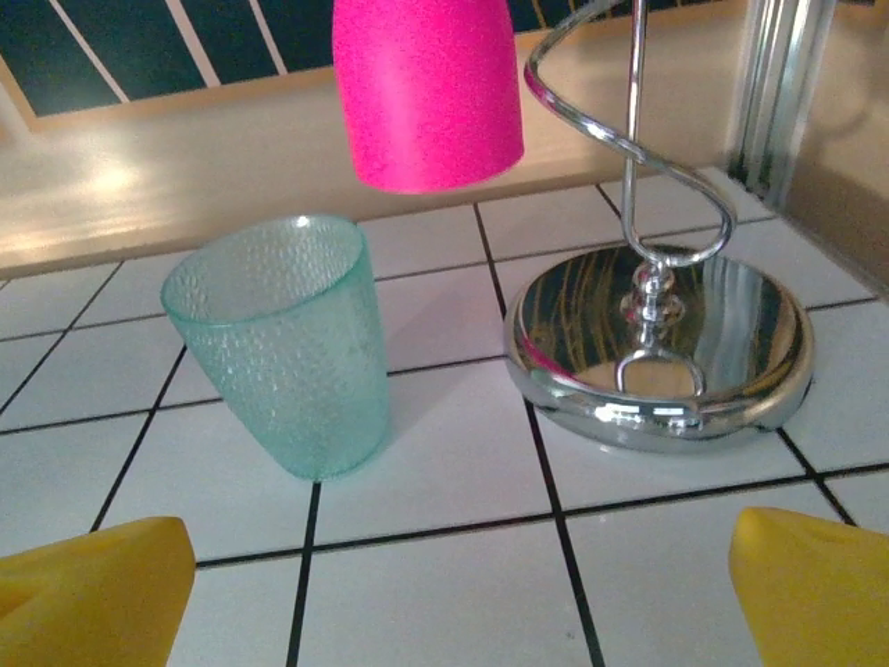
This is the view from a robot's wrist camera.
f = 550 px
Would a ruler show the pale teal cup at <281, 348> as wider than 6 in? no
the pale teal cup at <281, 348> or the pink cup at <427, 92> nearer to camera pale teal cup
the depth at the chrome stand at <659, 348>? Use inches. 10.4
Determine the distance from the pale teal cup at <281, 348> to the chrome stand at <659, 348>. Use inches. 7.0
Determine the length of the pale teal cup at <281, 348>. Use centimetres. 11.2
